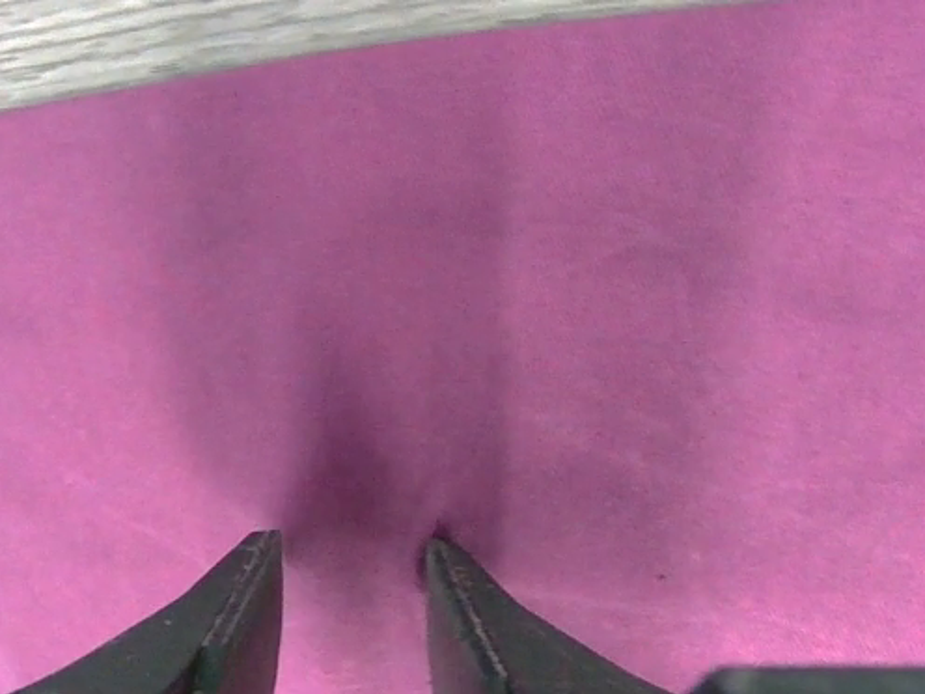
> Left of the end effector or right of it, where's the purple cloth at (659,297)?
Right.
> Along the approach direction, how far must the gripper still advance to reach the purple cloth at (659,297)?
Around 0.8 cm.
